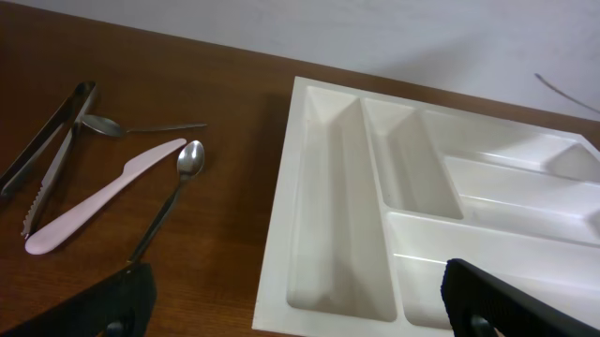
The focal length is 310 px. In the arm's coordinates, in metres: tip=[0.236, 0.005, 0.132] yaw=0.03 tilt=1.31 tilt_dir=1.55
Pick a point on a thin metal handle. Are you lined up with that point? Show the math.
Thin metal handle: at (167, 207)
Going straight down, the gripper lands: below the picture
Gap right in the picture ≈ -0.096 m
Gap up in the picture ≈ 0.135 m
Picture right, in the arm's axes = (cos(yaw), sin(yaw)) = (cos(0.03), sin(0.03)) = (1.000, 0.030)
Picture up, in the arm's axes = (-sin(yaw), cos(yaw)) = (-0.030, 1.000)
Move = gap right · picture right + gap up · picture up = -0.096 · (1.000, 0.030) + 0.135 · (-0.030, 1.000) = (-0.100, 0.132) m
Target = tip + move = (0.236, 0.005) + (-0.100, 0.132) = (0.136, 0.137) m
Distance to move = √((-0.100)² + 0.132²) = 0.166 m
Lined up (within 0.02 m)? 0.166 ≥ 0.02, so no
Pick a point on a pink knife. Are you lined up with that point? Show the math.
Pink knife: at (52, 234)
Going straight down, the gripper lands: below the picture
Gap right in the picture ≈ -0.167 m
Gap up in the picture ≈ 0.090 m
Picture right, in the arm's axes = (cos(yaw), sin(yaw)) = (cos(0.03), sin(0.03)) = (1.000, 0.030)
Picture up, in the arm's axes = (-sin(yaw), cos(yaw)) = (-0.030, 1.000)
Move = gap right · picture right + gap up · picture up = -0.167 · (1.000, 0.030) + 0.090 · (-0.030, 1.000) = (-0.170, 0.085) m
Target = tip + move = (0.236, 0.005) + (-0.170, 0.085) = (0.066, 0.090) m
Distance to move = √((-0.170)² + 0.085²) = 0.190 m
Lined up (within 0.02 m)? 0.190 ≥ 0.02, so no
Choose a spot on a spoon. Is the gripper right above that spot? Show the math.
Spoon: at (190, 160)
Going straight down, the gripper lands: below the picture
Gap right in the picture ≈ -0.088 m
Gap up in the picture ≈ 0.187 m
Picture right, in the arm's axes = (cos(yaw), sin(yaw)) = (cos(0.03), sin(0.03)) = (1.000, 0.030)
Picture up, in the arm's axes = (-sin(yaw), cos(yaw)) = (-0.030, 1.000)
Move = gap right · picture right + gap up · picture up = -0.088 · (1.000, 0.030) + 0.187 · (-0.030, 1.000) = (-0.094, 0.184) m
Target = tip + move = (0.236, 0.005) + (-0.094, 0.184) = (0.142, 0.189) m
Distance to move = √((-0.094)² + 0.184²) = 0.207 m
Lined up (within 0.02 m)? 0.207 ≥ 0.02, so no
